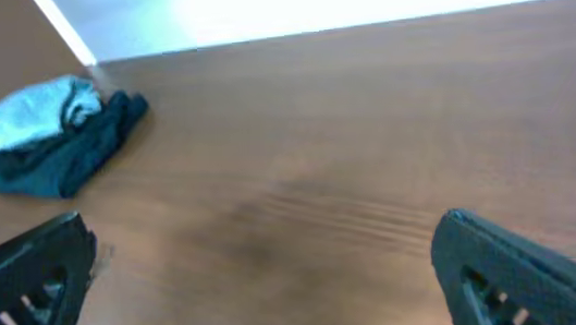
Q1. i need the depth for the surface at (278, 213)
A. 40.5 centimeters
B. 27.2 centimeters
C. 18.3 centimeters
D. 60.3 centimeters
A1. A

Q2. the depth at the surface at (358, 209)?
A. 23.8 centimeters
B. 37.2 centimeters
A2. B

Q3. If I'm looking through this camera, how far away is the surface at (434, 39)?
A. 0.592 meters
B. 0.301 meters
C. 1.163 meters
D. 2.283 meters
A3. A

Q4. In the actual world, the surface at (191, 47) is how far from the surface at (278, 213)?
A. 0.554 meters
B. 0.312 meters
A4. A

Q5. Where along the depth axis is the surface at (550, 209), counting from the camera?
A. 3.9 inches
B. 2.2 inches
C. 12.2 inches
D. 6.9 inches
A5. C

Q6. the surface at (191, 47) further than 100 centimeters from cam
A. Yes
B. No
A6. B

